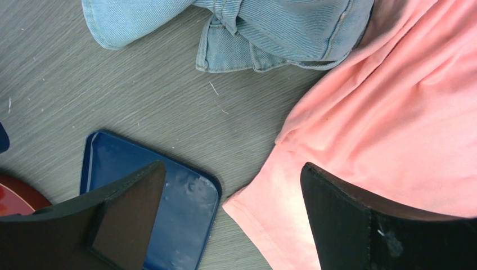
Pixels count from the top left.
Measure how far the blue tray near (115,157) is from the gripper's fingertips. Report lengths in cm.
21.9 cm
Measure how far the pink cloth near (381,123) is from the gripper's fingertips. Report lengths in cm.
14.4 cm
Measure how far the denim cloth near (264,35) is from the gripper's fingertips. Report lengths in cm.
10.0 cm
